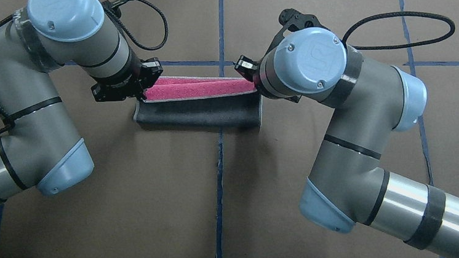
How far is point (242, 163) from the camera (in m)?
0.823
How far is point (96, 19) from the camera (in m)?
0.522
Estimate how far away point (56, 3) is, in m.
0.495
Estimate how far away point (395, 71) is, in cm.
53.5
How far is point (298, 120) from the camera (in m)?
0.852
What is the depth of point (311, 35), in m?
0.489
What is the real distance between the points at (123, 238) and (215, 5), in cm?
51.6
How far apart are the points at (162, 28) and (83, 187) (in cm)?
36.8
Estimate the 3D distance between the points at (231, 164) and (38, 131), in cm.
38.6
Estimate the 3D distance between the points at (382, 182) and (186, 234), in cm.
38.7
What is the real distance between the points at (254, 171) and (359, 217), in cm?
30.9
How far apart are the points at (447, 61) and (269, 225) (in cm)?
50.7
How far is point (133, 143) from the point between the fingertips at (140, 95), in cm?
9.5
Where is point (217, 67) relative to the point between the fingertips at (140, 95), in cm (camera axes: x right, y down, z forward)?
14.4, -6.2, 7.8
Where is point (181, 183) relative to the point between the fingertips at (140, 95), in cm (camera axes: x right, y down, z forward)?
7.8, 16.6, -0.8
